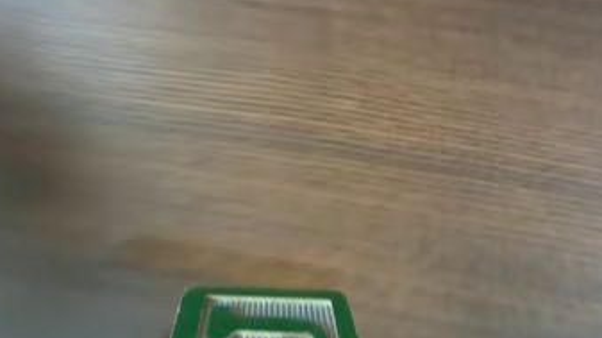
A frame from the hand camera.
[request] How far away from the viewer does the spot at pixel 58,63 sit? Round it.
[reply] 23 centimeters or so.
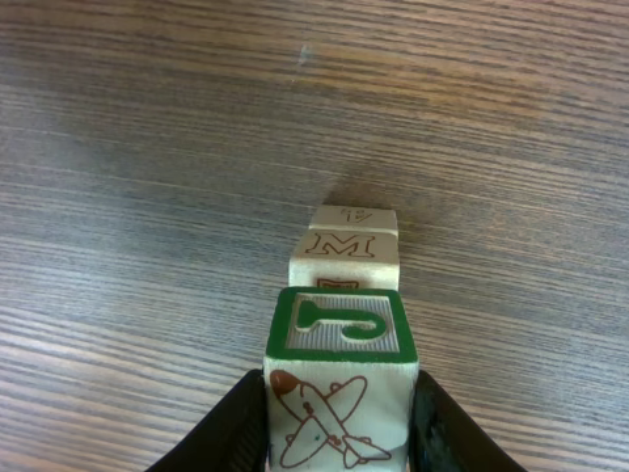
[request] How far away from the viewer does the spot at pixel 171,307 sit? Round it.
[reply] 20 centimeters or so.
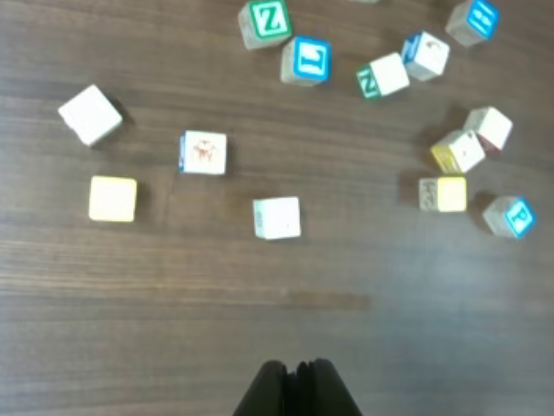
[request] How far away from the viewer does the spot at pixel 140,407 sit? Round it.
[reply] 40 centimeters or so.
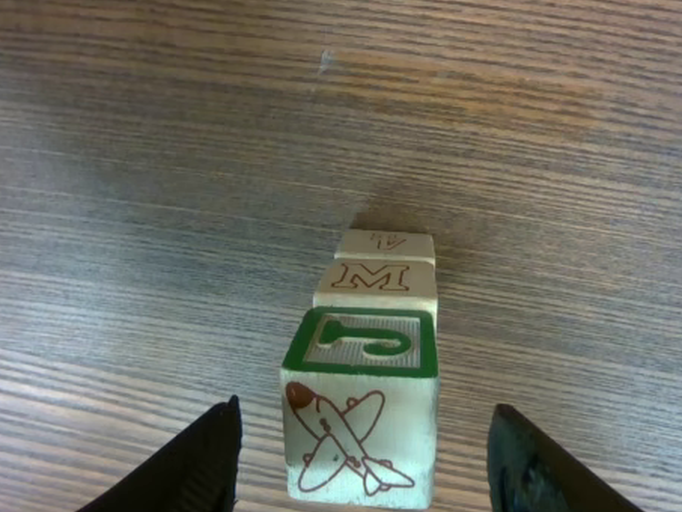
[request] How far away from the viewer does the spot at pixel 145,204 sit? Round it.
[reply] 18 centimeters or so.
